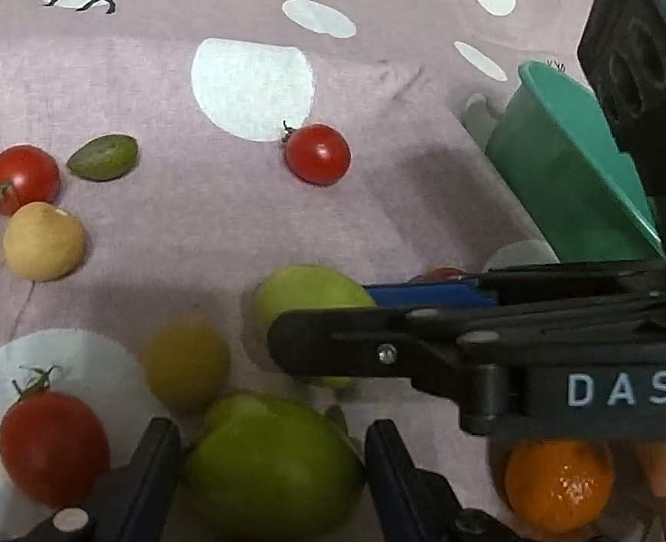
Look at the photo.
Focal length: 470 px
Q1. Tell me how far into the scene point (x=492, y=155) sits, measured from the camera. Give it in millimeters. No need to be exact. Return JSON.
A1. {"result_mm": 263}

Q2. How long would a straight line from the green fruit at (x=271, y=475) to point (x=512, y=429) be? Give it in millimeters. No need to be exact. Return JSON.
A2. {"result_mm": 55}

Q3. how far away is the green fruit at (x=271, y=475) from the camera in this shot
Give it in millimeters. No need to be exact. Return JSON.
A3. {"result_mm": 98}

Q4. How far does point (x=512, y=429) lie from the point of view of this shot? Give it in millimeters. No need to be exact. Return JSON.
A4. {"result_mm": 73}

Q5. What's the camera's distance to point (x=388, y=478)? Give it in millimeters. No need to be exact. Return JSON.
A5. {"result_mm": 93}

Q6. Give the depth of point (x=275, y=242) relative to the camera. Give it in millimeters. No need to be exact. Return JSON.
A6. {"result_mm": 191}

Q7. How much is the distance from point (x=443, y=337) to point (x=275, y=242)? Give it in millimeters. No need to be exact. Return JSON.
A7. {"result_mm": 107}

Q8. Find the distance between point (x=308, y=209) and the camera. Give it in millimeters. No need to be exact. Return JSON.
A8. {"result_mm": 210}

